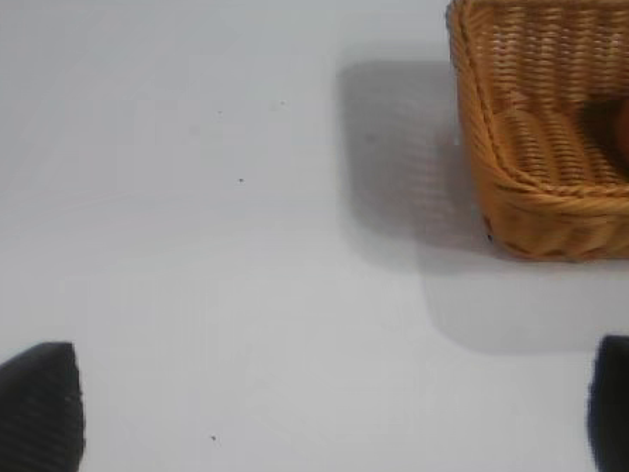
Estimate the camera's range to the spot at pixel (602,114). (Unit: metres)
Approximately 0.520 metres
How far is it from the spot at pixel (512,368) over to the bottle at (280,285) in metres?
Not in frame
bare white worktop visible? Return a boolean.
True
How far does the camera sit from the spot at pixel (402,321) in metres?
Approximately 0.425 metres
